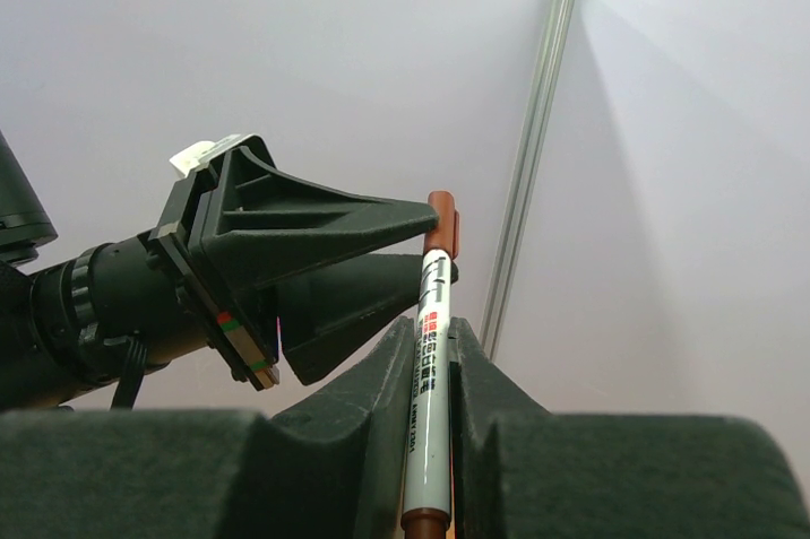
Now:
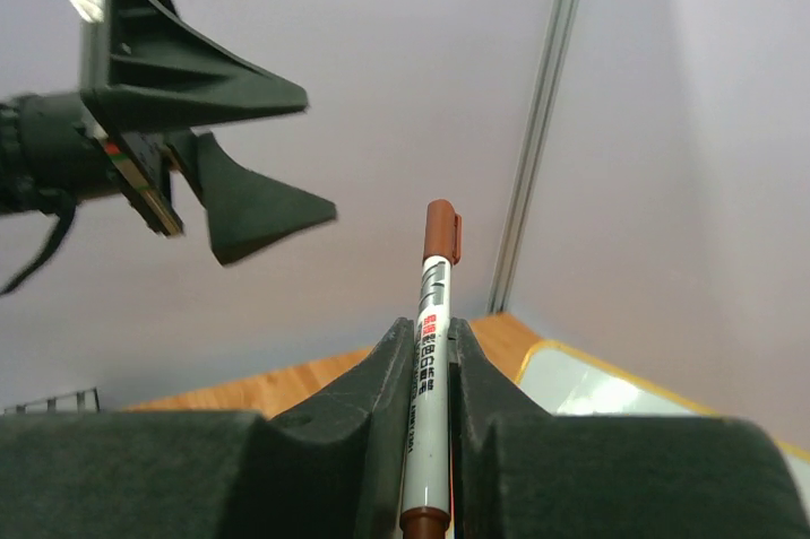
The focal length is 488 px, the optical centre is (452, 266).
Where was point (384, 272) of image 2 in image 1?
hidden
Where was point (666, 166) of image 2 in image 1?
[636, 308]
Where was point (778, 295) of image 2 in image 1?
hidden
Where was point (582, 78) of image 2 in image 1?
[547, 222]
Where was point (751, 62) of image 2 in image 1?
[706, 216]
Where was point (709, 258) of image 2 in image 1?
[688, 401]
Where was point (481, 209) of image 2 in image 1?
hidden
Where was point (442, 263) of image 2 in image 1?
moved
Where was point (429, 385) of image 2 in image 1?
moved
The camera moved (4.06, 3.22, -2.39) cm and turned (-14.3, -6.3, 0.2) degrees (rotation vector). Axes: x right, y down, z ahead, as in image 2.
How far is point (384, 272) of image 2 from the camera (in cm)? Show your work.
Match in image 1: hidden, so can't triangulate
Depth by eye ≈ 85.2 cm
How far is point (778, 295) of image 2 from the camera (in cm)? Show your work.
Match in image 1: hidden, so can't triangulate
Depth by eye ≈ 64.0 cm
